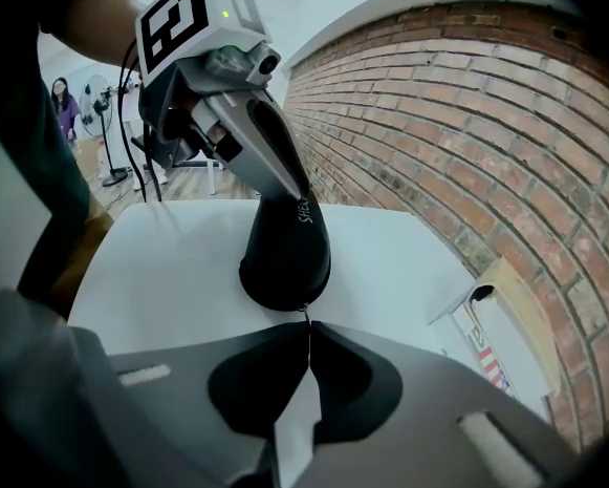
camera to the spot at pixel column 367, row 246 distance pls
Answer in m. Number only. 0.222
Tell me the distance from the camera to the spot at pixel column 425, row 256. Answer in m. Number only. 0.241
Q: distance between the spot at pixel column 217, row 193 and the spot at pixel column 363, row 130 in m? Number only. 1.644
